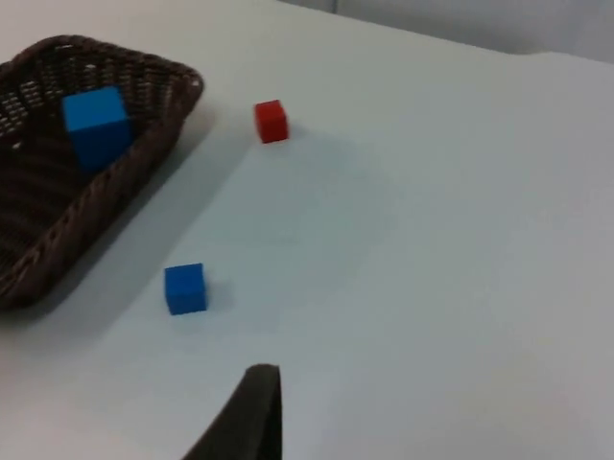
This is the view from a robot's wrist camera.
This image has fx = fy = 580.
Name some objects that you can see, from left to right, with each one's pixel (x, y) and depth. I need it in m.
1. brown wicker basket: [51, 211], 0.523 m
2. small blue cube: [97, 122], 0.516 m
3. small blue cube: [185, 287], 0.440 m
4. red cube: [271, 118], 0.578 m

